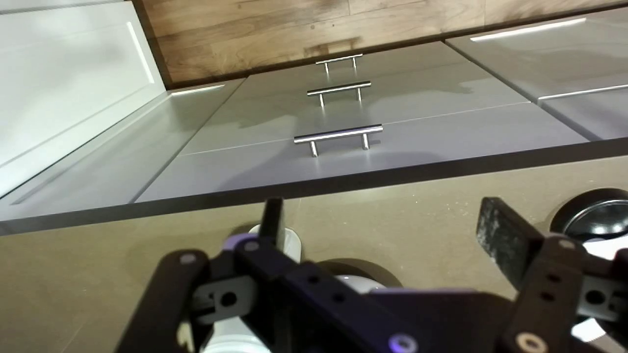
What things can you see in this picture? I can see drawers with metal handles, a wooden floor, a tan countertop, a black gripper, some white items partly hidden behind it, and a shiny black round object.
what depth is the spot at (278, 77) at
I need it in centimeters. 104.0
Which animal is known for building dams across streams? Beavers are known for building dams out of branches and mud.
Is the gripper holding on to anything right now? It doesn't appear to be; its jaws are open.
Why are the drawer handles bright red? They aren't red; they're silver metal.
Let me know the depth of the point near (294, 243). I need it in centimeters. 43.7
